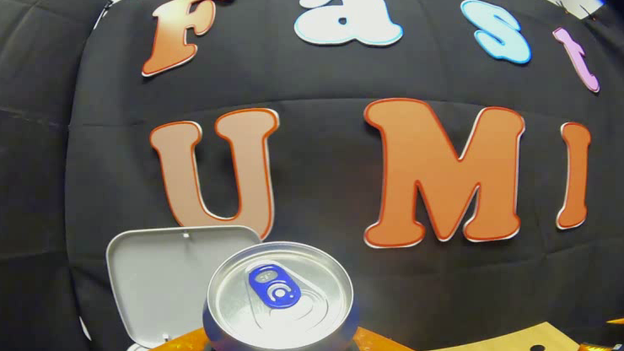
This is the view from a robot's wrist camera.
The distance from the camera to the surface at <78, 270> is 50 cm.
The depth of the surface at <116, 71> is 55 cm.
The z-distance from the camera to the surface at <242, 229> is 34 cm.
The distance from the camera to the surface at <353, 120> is 49 cm.
